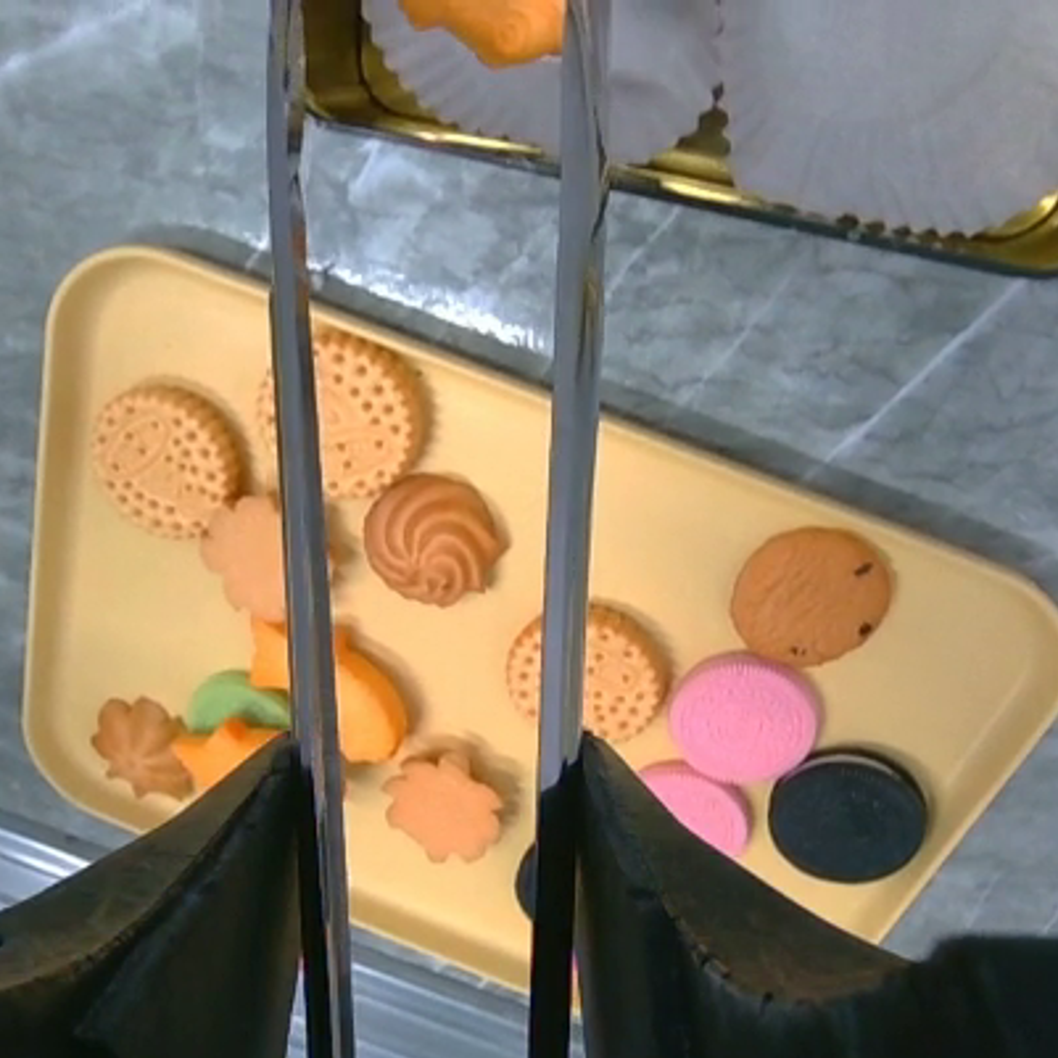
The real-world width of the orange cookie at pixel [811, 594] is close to 4.5 centimeters.
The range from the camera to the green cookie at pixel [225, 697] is 35.8 centimeters.
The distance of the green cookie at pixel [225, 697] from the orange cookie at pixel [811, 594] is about 19.6 centimeters.
